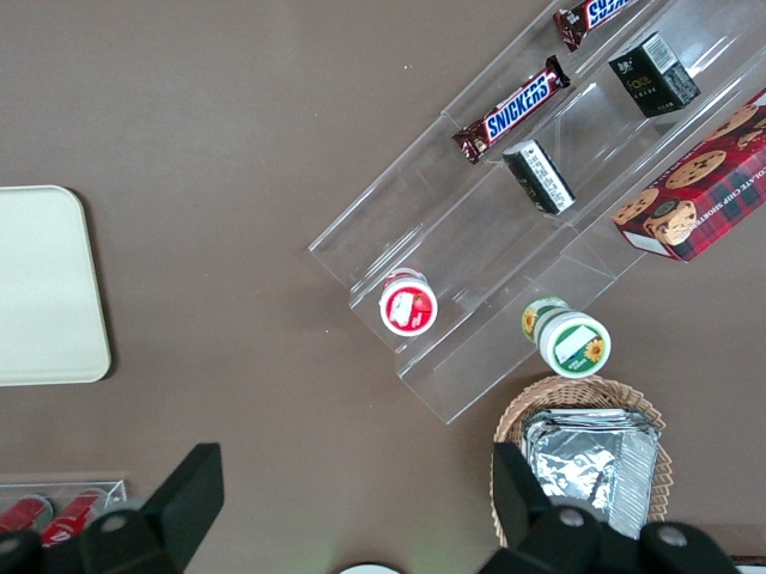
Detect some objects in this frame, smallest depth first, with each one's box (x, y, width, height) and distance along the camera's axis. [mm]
1. white yogurt bottle: [522, 297, 90, 82], 371 mm
2. chocolate bar: [503, 140, 71, 75], 401 mm
3. white yogurt bottle: [379, 268, 59, 69], 407 mm
4. chocolate bar: [452, 56, 118, 108], 478 mm
5. silver foil package: [522, 409, 139, 129], 584 mm
6. clear plastic tray: [310, 0, 456, 422], 590 mm
7. wicker basket: [492, 375, 181, 171], 619 mm

